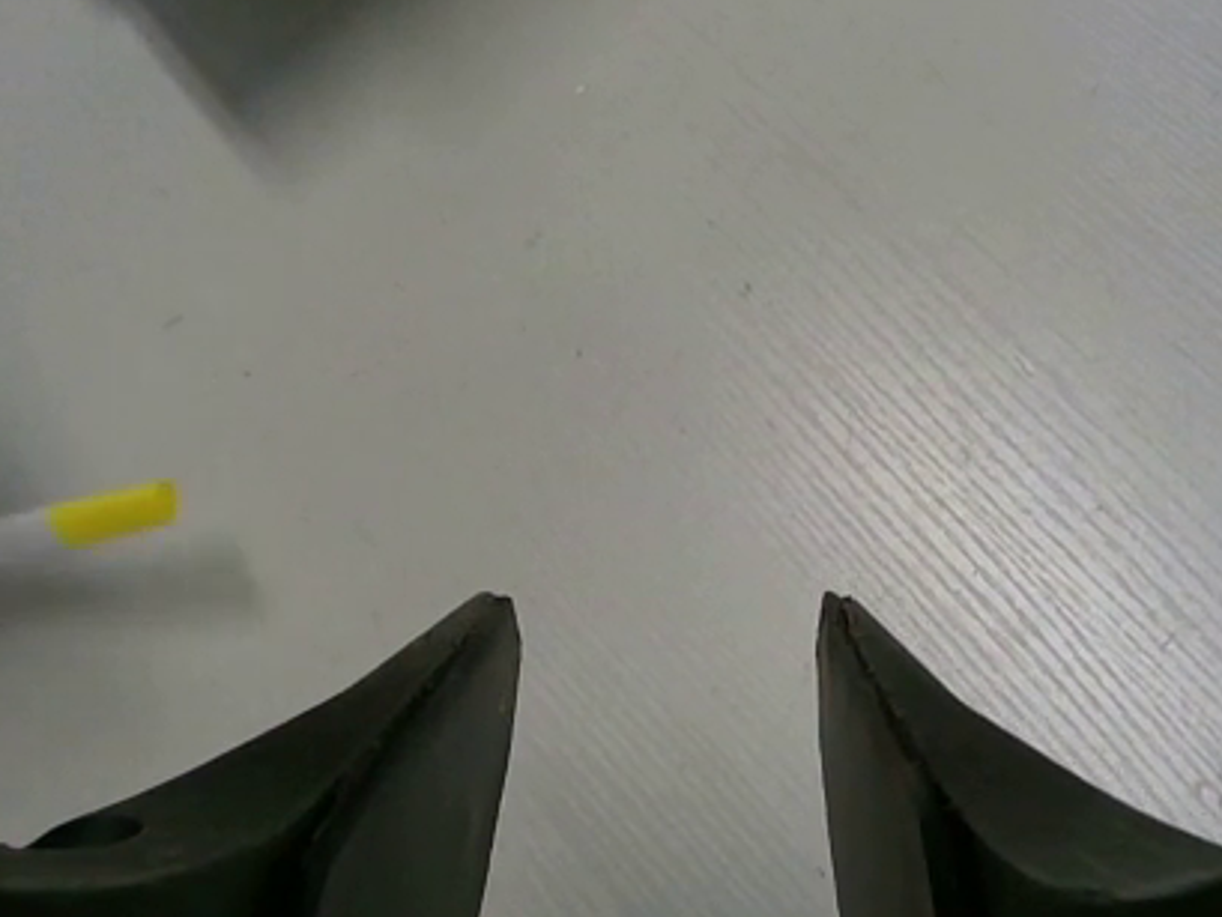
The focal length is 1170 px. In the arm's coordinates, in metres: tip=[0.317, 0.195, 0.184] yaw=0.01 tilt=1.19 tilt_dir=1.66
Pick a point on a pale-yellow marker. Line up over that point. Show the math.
Pale-yellow marker: at (13, 539)
Spot straight below the gripper: (802, 746)
Gap right in the image ~ -0.204 m
Gap up in the image ~ 0.049 m
Image right, in the arm's axes = (cos(yaw), sin(yaw)) = (cos(0.01), sin(0.01)) = (1.000, 0.010)
Image up, in the arm's axes = (-sin(yaw), cos(yaw)) = (-0.010, 1.000)
Move = gap right * image right + gap up * image up = -0.204 * (1.000, 0.010) + 0.049 * (-0.010, 1.000) = (-0.204, 0.047) m
Target = tip + move = (0.317, 0.195) + (-0.204, 0.047) = (0.113, 0.242) m
Distance to move = sqrt((-0.204)**2 + 0.047**2) = 0.209 m
Lined up before moving (within 0.02 m)? 0.209 >= 0.02, so no
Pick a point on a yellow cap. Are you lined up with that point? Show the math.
Yellow cap: at (112, 515)
Spot straight below the gripper: (802, 746)
Gap right in the image ~ -0.170 m
Gap up in the image ~ 0.053 m
Image right, in the arm's axes = (cos(yaw), sin(yaw)) = (cos(0.01), sin(0.01)) = (1.000, 0.010)
Image up, in the arm's axes = (-sin(yaw), cos(yaw)) = (-0.010, 1.000)
Move = gap right * image right + gap up * image up = -0.170 * (1.000, 0.010) + 0.053 * (-0.010, 1.000) = (-0.171, 0.051) m
Target = tip + move = (0.317, 0.195) + (-0.171, 0.051) = (0.146, 0.246) m
Distance to move = sqrt((-0.171)**2 + 0.051**2) = 0.178 m
Lined up (within 0.02 m)? 0.178 >= 0.02, so no
